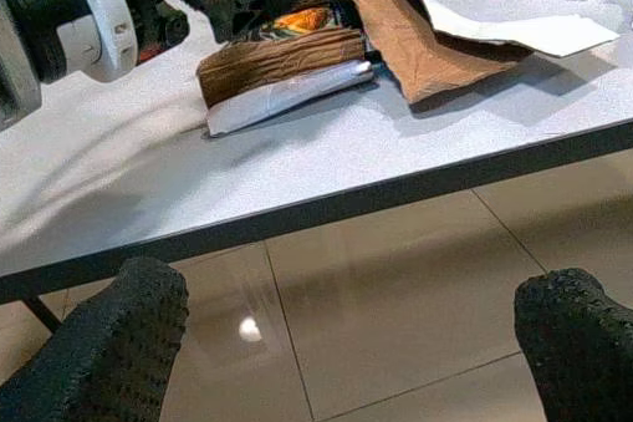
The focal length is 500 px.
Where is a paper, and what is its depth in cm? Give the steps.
Position in the image: (263, 102)
Edges: (208, 123), (368, 62)
Size in pixels = √((368 - 208)² + (123 - 62)²) = 171 px
Physical size ≈ 9.6 cm
Distance from the camera = focal length · physical size / size in pixels = 500 · 9.6 / 171 = 28.1 cm
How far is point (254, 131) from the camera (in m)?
0.28
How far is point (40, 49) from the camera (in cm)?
18.2
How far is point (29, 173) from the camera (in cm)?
28.3
